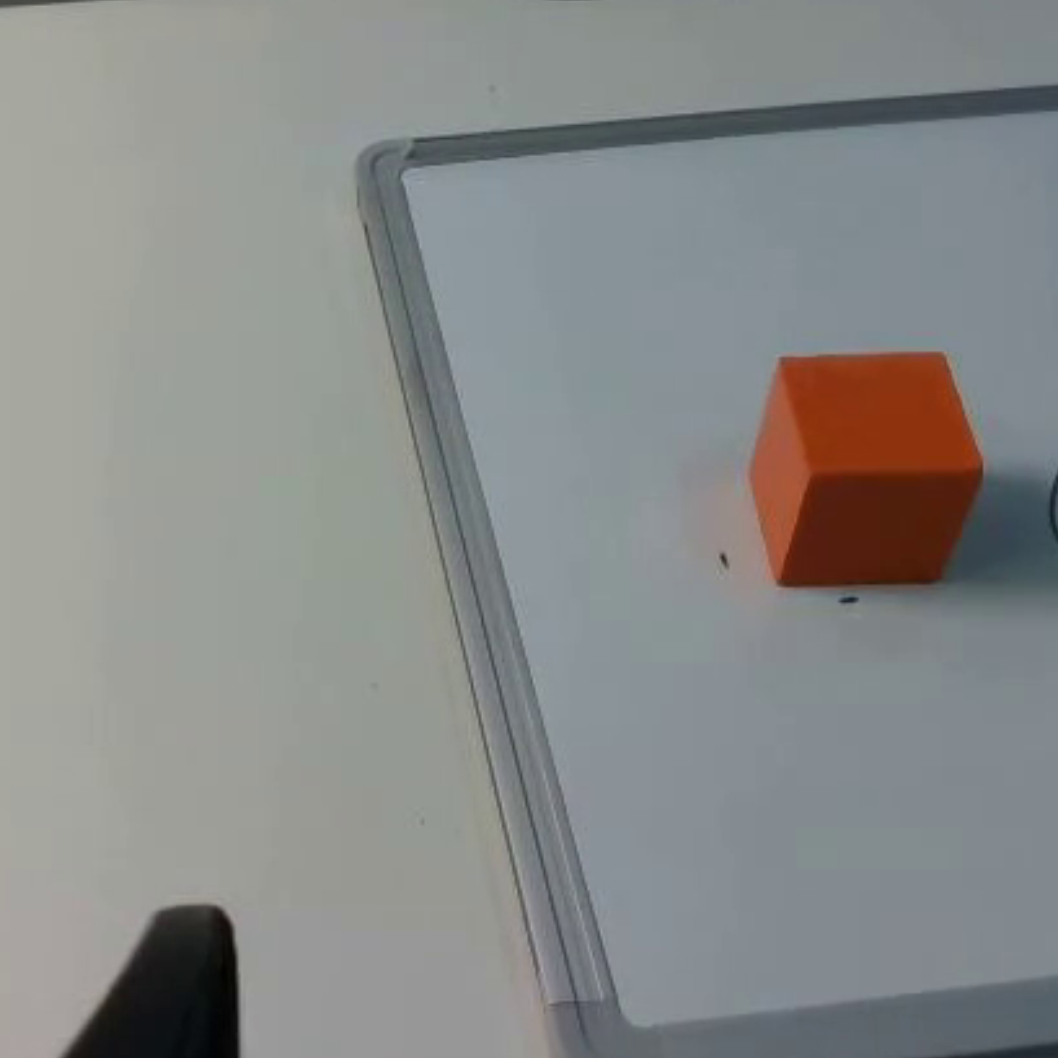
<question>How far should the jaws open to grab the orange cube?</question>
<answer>0.071 m</answer>
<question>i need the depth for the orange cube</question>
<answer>0.439 m</answer>
